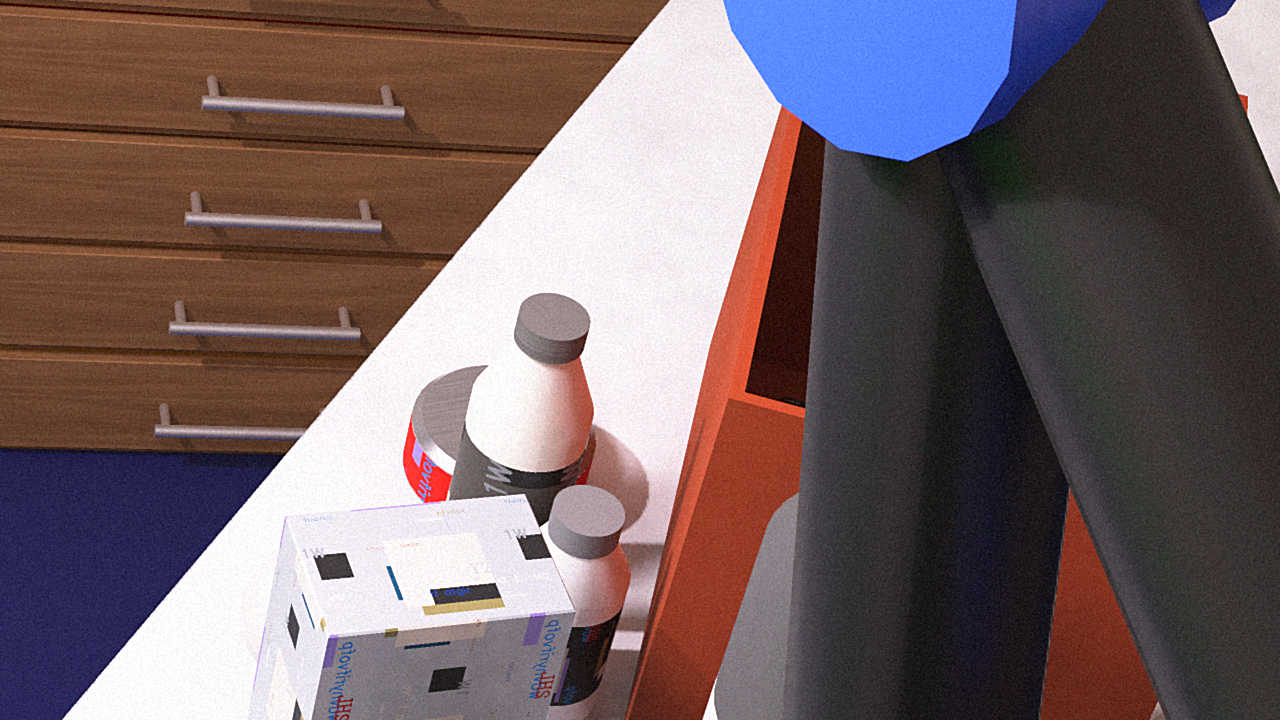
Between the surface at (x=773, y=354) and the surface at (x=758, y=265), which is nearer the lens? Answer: the surface at (x=758, y=265)
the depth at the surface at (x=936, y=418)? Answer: 67.2 cm
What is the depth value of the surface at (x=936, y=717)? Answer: 71.4 cm
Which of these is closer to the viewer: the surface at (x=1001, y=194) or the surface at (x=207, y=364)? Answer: the surface at (x=1001, y=194)
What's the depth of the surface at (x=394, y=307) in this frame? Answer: 253.8 cm
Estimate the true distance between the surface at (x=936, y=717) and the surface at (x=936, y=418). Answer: 8.3 cm
